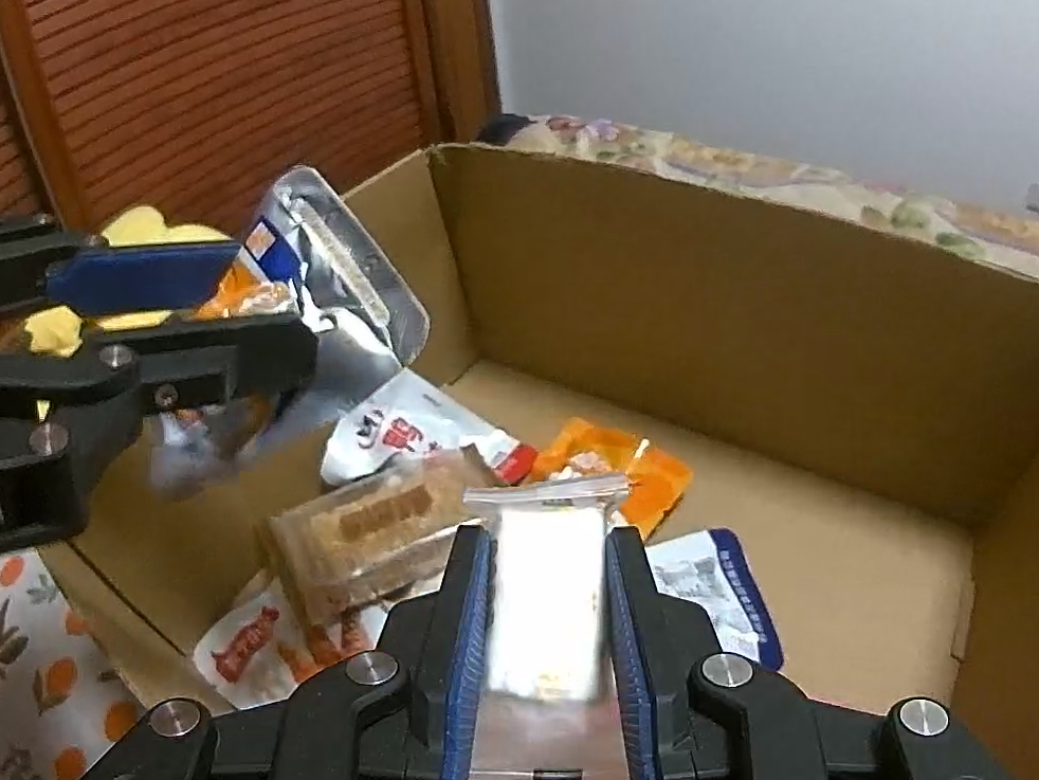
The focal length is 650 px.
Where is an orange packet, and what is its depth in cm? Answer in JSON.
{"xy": [587, 446], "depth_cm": 28.7}
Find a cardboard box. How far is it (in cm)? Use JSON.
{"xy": [916, 432], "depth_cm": 23.5}
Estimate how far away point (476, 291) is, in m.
0.333
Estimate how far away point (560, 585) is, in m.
0.110
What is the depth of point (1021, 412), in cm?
20.1
